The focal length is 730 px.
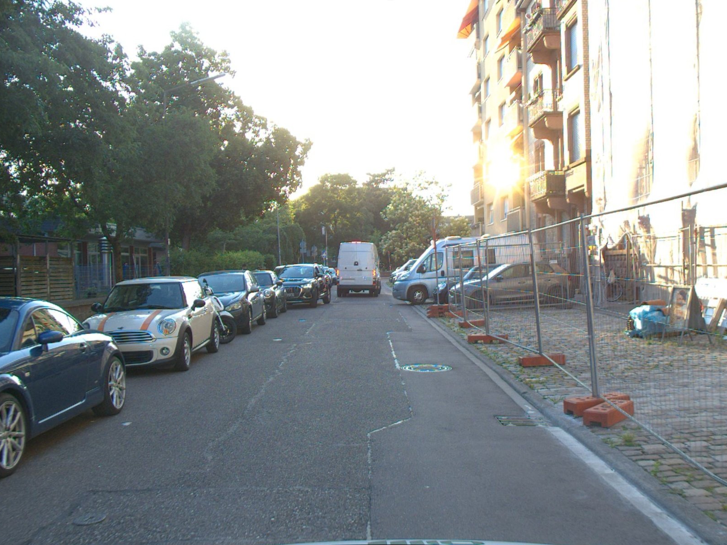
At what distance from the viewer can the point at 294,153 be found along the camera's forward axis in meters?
38.5

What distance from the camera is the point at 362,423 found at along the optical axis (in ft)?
24.3

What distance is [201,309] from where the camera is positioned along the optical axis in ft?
40.9

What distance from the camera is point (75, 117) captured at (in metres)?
16.5

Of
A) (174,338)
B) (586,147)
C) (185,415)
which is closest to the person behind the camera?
(185,415)

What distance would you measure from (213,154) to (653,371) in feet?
73.4

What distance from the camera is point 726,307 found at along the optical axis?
1333 centimetres

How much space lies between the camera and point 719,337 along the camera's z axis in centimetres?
1258

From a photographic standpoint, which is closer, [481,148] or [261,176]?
[261,176]

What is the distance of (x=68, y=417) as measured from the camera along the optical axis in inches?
268

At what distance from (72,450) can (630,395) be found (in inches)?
215

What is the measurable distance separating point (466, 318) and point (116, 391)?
1129 cm

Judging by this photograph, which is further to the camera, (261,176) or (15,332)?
(261,176)

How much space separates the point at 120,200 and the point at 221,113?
19.3 meters

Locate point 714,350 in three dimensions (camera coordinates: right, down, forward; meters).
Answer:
(5.56, 1.18, 11.45)

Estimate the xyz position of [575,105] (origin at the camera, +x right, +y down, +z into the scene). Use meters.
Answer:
(8.15, -6.13, 27.93)

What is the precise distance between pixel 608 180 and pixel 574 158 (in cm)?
737

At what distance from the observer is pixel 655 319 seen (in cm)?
1332

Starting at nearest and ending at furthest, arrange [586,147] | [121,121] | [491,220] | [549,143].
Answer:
[121,121] < [586,147] < [549,143] < [491,220]

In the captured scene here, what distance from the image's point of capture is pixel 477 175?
57064 millimetres

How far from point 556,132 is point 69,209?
68.6 feet

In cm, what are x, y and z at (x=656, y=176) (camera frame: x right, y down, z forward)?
(730, -229, 1802)

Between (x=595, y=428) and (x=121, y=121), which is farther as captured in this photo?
(x=121, y=121)
